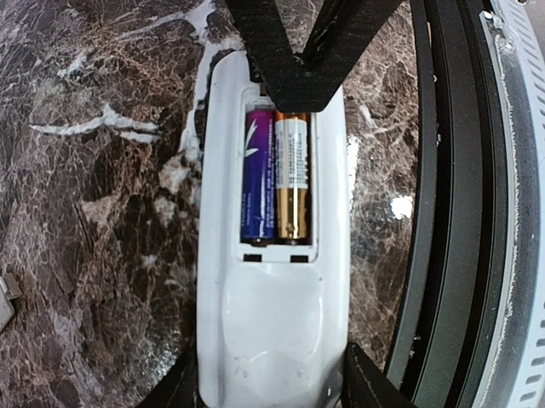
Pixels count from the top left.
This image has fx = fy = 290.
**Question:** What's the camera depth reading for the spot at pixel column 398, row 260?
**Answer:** roughly 10.6 cm

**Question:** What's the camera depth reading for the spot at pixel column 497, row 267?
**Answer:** roughly 10.7 cm

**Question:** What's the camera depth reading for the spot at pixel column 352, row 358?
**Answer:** roughly 8.0 cm

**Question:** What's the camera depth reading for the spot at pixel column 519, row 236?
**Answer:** roughly 10.5 cm

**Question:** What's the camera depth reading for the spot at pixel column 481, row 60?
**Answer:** roughly 12.7 cm

